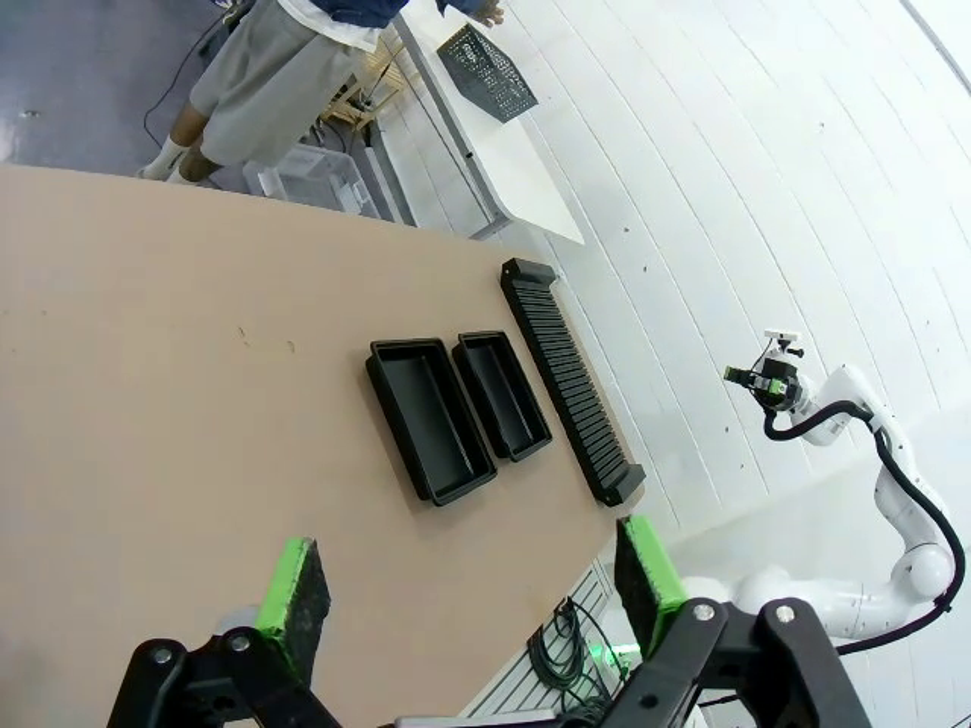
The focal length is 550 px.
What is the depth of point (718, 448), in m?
1.902
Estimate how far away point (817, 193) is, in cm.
161.7
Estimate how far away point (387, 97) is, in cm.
246.2
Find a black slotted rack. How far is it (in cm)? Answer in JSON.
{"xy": [612, 476], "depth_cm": 96.3}
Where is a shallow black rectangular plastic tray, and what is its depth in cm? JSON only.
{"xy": [446, 458], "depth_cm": 63.8}
